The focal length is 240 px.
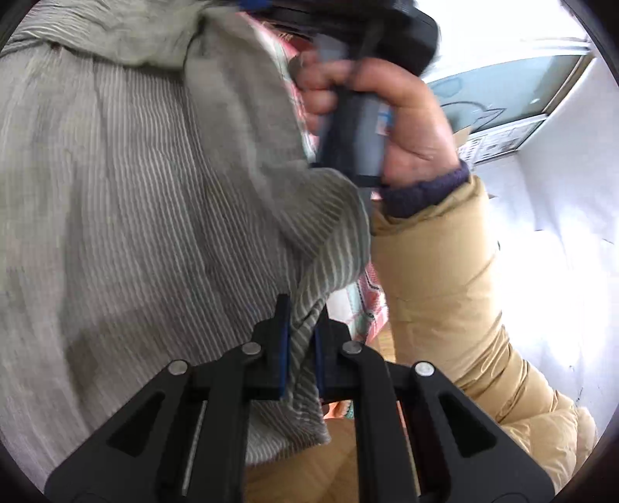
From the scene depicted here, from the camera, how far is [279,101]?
139 millimetres

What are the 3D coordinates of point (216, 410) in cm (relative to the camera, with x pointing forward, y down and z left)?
(5.0, 4.3, 2.3)

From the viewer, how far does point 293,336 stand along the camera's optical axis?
95mm

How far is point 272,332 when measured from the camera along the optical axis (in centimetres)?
9.1

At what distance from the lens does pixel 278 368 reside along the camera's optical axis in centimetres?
7.4

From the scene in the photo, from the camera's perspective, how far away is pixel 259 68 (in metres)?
0.13

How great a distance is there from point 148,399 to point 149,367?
0.08 m

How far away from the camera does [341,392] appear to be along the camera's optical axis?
68 mm

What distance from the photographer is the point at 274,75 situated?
0.13 m

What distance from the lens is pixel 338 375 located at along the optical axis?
0.235ft

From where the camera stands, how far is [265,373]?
7.2cm

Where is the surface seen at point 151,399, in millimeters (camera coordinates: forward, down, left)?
(53, 48, 48)

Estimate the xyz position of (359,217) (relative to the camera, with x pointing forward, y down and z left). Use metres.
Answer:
(0.115, -0.016, -0.028)
